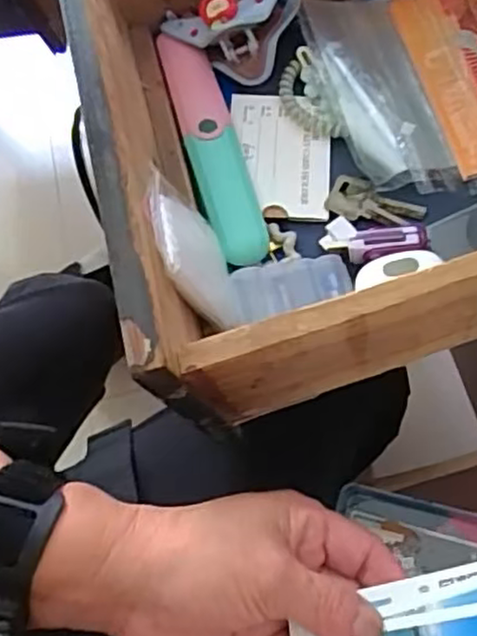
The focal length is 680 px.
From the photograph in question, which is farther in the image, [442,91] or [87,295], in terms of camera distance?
[87,295]

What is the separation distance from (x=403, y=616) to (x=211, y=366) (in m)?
0.126

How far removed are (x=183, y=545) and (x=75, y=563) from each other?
0.123 feet

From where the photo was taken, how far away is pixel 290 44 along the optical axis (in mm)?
421

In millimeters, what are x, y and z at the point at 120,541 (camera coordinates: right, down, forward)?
(-40, 81, 259)

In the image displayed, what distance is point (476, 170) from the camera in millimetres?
369

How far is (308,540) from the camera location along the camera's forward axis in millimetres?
278

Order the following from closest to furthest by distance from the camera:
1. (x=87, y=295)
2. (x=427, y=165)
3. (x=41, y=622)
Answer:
1. (x=41, y=622)
2. (x=427, y=165)
3. (x=87, y=295)

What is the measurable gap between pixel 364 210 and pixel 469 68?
4.48 inches

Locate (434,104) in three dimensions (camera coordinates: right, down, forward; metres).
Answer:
(0.119, -0.130, 0.391)

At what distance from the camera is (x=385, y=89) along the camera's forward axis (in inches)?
15.67

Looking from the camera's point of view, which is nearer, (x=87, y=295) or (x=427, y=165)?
(x=427, y=165)

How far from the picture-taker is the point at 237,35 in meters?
0.409

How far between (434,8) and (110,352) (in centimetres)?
44.1

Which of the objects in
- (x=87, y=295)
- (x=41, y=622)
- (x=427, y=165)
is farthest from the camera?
(x=87, y=295)

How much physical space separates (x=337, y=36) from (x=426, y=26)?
5.7cm

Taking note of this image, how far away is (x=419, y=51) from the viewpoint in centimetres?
40.8

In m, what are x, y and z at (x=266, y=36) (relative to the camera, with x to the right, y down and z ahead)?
(0.019, -0.171, 0.408)

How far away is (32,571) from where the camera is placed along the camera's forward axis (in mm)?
253

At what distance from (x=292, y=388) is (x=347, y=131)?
164 millimetres

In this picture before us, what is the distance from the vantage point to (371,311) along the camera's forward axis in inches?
10.78

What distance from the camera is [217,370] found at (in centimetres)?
28.9
